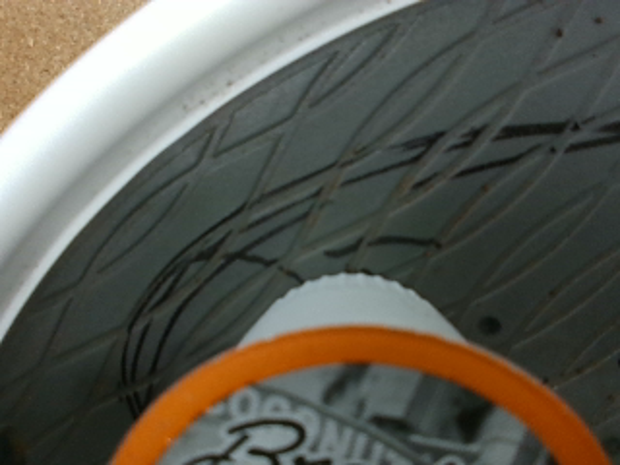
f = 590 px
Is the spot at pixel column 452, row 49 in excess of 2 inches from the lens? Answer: Yes.
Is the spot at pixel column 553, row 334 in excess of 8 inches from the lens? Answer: No.
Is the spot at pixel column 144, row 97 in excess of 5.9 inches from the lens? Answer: No.
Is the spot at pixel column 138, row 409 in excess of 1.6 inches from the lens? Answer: Yes.
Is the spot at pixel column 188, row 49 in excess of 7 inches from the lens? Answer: No.
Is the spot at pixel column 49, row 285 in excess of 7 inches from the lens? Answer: No.
